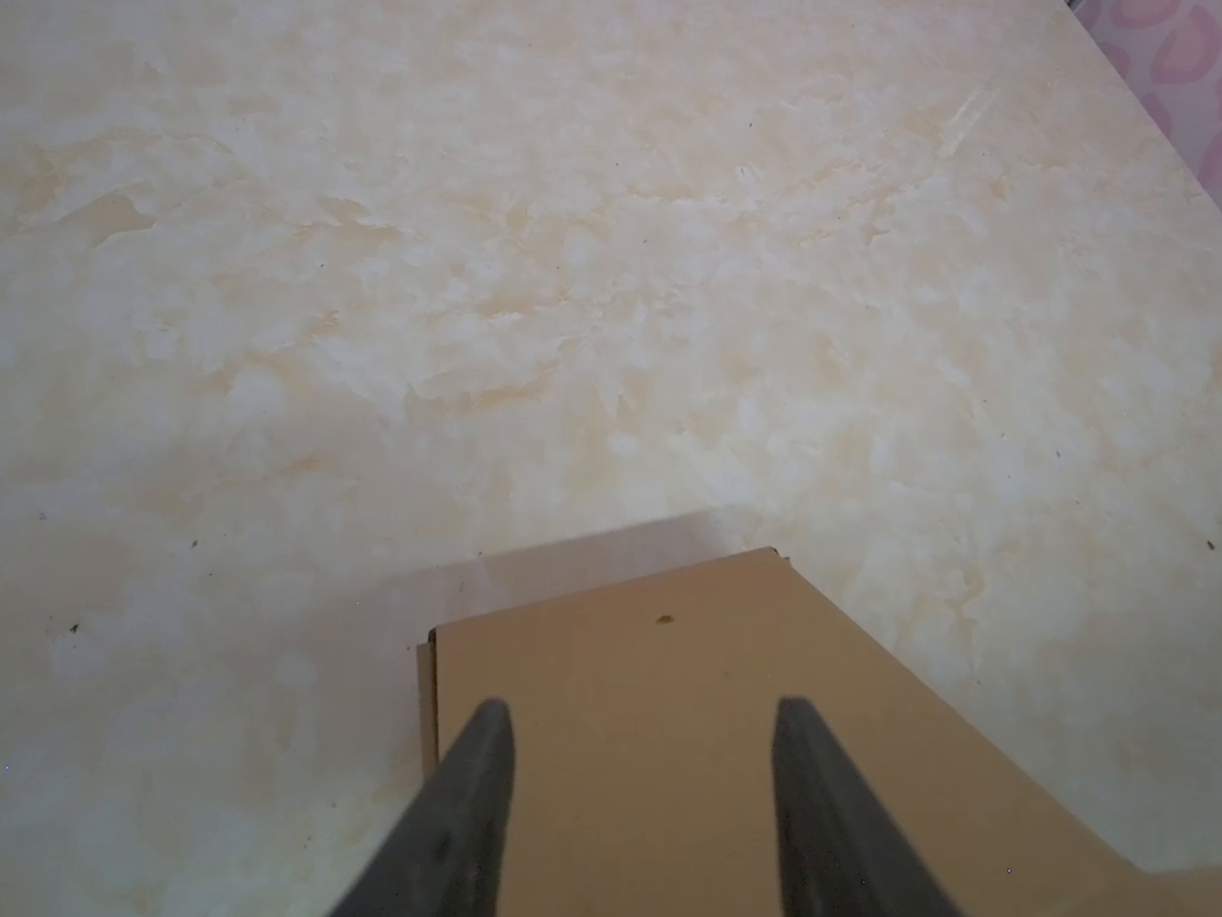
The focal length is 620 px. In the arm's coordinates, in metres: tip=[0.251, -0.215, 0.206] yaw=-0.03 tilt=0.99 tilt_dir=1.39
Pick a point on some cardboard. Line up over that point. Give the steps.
Cardboard: at (642, 674)
Where the gripper would land: (553, 745)
Offset right in the image ≈ 0.033 m
Offset up in the image ≈ 0.021 m
Image right, in the arm's axes = (cos(yaw), sin(yaw)) = (cos(-0.03), sin(-0.03)) = (1.000, -0.030)
Image up, in the arm's axes = (-sin(yaw), cos(yaw)) = (0.030, 1.000)
Move = offset right × image right + offset up × image up = 0.033 × (1.000, -0.030) + 0.021 × (0.030, 1.000) = (0.034, 0.020) m
New position = tip + move = (0.251, -0.215) + (0.034, 0.020) = (0.285, -0.195) m
Distance to move = √(0.034² + 0.020²) = 0.039 m
Lined up before the move (within 0.02 m)? 0.039 ≥ 0.02, so no
